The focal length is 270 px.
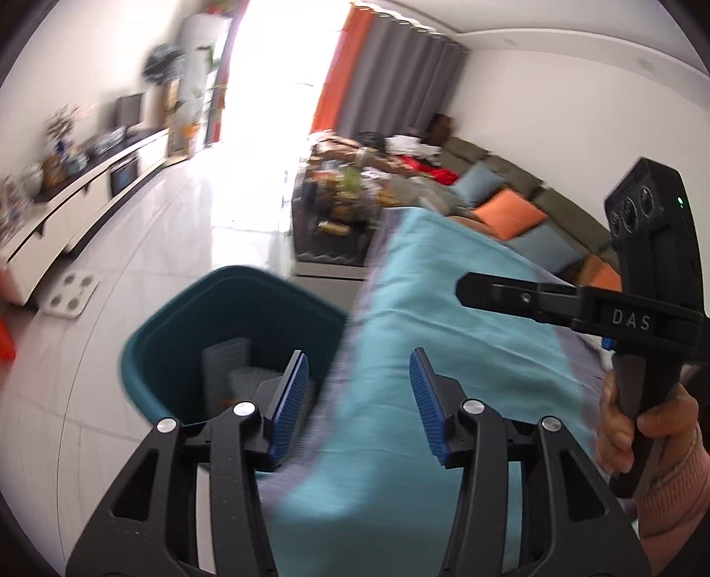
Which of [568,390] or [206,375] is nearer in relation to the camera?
[568,390]

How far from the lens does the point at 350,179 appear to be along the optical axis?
1.079 m

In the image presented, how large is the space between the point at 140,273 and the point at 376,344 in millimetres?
1319

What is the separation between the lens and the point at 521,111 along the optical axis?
193.9 centimetres

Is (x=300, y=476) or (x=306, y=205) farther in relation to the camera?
(x=306, y=205)

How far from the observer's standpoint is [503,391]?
17.1 cm

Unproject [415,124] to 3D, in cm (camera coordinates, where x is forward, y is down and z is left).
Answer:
(312.7, -213.0, -75.5)

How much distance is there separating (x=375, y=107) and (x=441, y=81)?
3.345 feet

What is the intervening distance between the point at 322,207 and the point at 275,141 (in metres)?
2.757

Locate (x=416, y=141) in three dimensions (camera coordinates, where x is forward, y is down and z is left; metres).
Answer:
(2.712, -1.607, -0.657)

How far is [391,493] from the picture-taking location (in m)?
0.102

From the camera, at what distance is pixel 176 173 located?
6.262 feet

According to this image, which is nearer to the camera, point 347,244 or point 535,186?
point 347,244

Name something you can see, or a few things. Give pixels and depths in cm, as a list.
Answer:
- grey sheet [226,355]: 26.2 cm
- teal trash bin [231,284]: 24.8 cm
- teal cloth [444,337]: 19.8 cm
- cluttered coffee table [342,222]: 98.9 cm

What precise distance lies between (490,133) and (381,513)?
320.7cm

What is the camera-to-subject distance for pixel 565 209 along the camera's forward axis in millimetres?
1462

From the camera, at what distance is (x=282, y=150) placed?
303.6 cm

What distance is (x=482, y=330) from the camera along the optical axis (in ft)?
0.708
